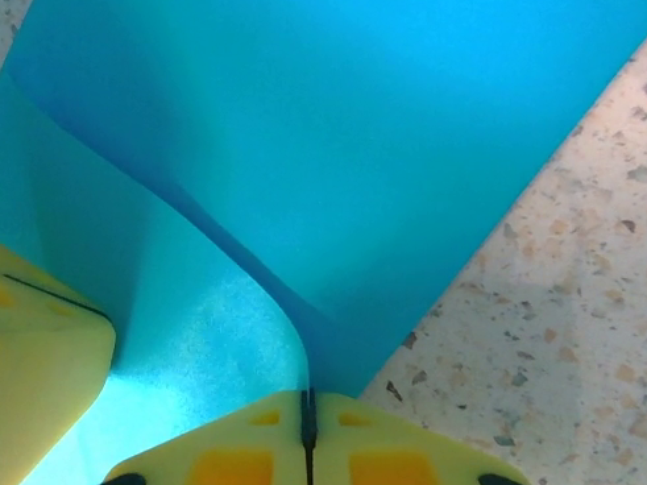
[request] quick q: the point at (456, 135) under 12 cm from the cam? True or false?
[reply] true
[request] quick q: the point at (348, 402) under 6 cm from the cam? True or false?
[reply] false
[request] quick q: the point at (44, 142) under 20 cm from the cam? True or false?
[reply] true
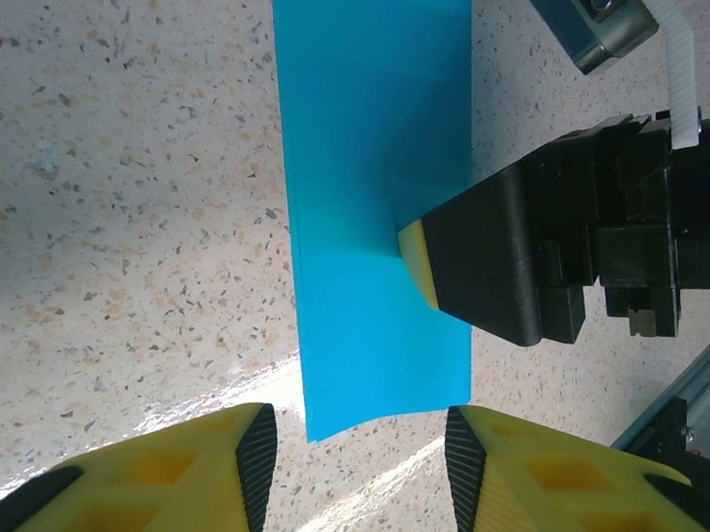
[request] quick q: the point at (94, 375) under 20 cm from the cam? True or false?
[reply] true
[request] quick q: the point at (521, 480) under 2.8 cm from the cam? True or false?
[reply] false
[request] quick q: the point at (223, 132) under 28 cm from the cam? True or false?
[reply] true
